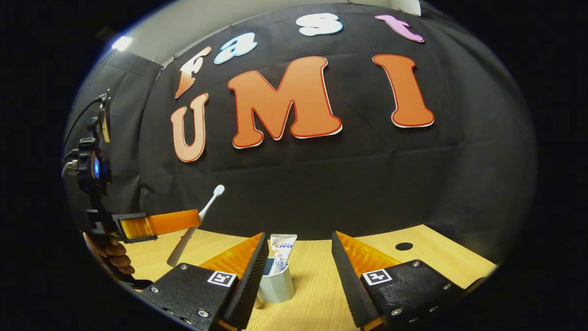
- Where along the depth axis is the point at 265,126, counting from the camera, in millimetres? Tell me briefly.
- The depth of the point at 265,126 is 507 millimetres.
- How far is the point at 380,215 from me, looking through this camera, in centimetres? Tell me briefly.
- The point at 380,215 lies at roughly 44.2 centimetres from the camera.
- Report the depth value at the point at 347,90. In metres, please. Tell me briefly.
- Looking through the camera, the point at 347,90 is about 0.431 metres away.
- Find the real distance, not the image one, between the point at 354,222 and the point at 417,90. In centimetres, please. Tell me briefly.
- Measured point to point, the point at 354,222 and the point at 417,90 are 52.5 centimetres apart.
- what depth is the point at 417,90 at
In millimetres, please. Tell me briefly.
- In this image, the depth of the point at 417,90 is roughly 365 millimetres.
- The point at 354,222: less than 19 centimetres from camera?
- nope
